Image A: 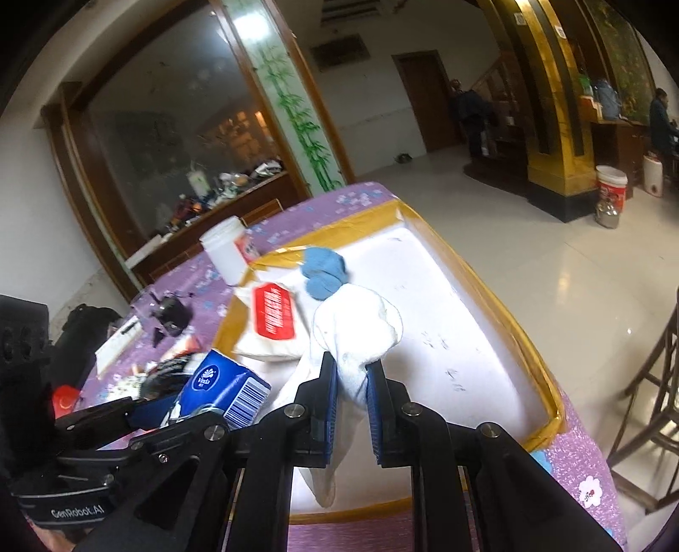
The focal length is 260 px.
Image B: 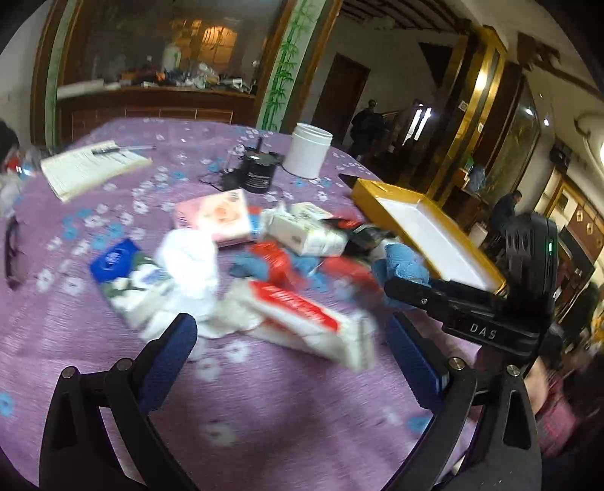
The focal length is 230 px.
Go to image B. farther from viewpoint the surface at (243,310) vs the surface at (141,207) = The surface at (141,207).
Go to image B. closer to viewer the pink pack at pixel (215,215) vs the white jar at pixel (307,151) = The pink pack.
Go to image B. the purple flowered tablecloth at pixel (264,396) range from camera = 14.0 centimeters.
